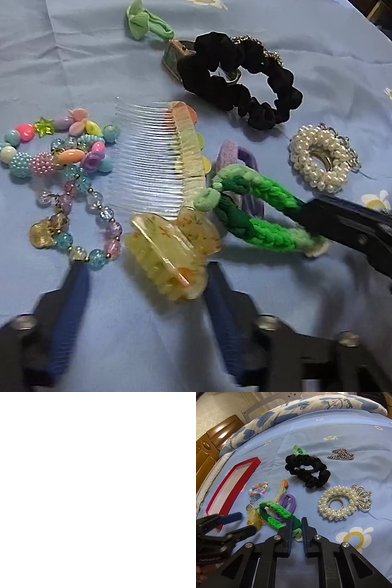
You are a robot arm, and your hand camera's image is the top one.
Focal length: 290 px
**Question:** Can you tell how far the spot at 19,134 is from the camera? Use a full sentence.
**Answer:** The spot at 19,134 appears at a camera distance of 0.138 m.

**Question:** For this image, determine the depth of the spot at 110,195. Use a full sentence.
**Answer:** The camera sees the spot at 110,195 at a depth of 0.143 m.

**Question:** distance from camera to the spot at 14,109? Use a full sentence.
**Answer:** Seen from the camera, the spot at 14,109 lies at a depth of 0.147 m.

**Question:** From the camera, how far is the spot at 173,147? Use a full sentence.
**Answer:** The spot at 173,147 is at a depth of 0.169 m.

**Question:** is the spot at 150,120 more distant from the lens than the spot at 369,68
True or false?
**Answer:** False

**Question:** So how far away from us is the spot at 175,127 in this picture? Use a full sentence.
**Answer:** The depth of the spot at 175,127 is 0.171 m.

